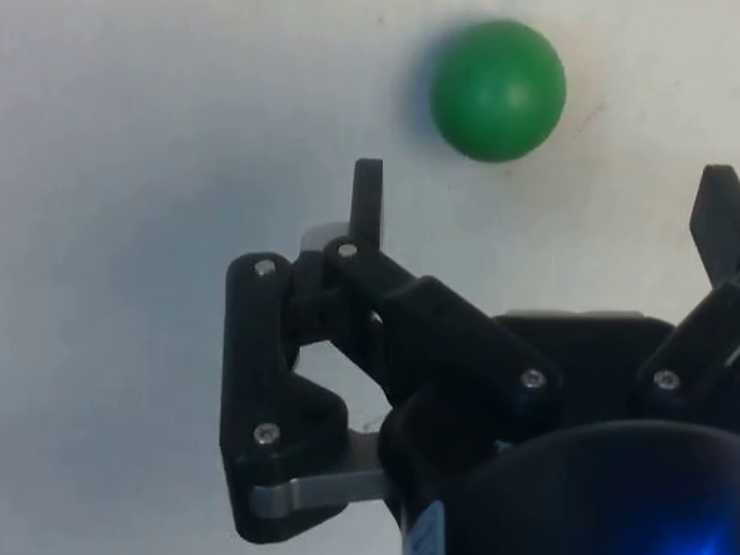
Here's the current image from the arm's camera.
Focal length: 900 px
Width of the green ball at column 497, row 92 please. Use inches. 1.6 inches
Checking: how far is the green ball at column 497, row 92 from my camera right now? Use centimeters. 27.4 centimeters
